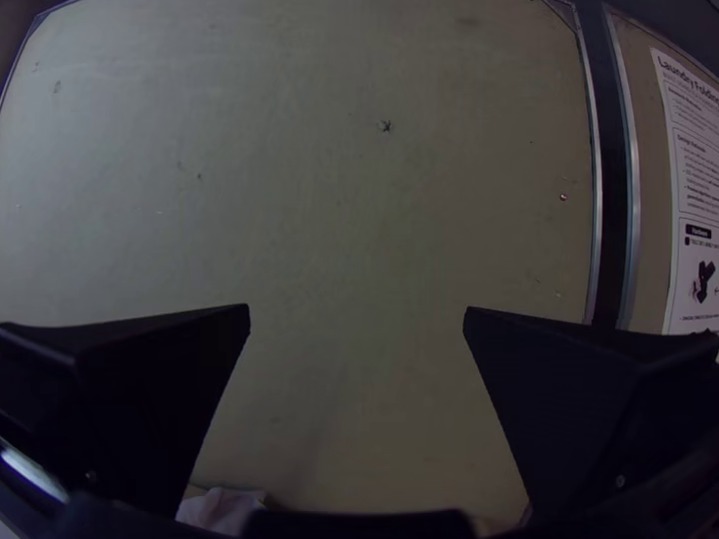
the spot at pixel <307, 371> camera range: 499 mm
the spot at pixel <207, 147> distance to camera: 491 mm
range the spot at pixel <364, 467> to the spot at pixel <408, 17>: 769 mm
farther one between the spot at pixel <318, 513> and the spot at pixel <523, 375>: the spot at pixel <318, 513>
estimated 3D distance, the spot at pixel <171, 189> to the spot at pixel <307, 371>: 365 mm
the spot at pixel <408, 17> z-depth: 473 mm
